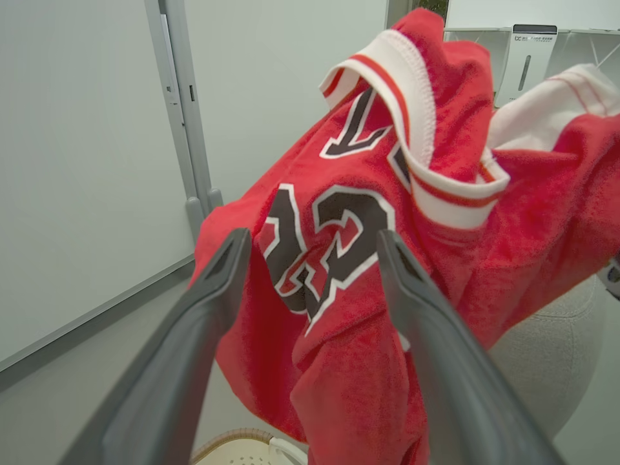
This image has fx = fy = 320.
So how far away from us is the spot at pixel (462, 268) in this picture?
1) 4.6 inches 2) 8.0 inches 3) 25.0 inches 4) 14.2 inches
1
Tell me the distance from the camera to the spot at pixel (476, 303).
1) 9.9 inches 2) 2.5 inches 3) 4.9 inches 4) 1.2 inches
3
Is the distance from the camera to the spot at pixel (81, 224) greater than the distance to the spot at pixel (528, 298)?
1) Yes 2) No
1
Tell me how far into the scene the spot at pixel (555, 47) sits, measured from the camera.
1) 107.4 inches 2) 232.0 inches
1
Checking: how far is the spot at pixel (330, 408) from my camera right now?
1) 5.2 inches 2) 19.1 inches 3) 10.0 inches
1
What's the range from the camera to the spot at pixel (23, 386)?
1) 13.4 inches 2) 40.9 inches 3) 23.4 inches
3
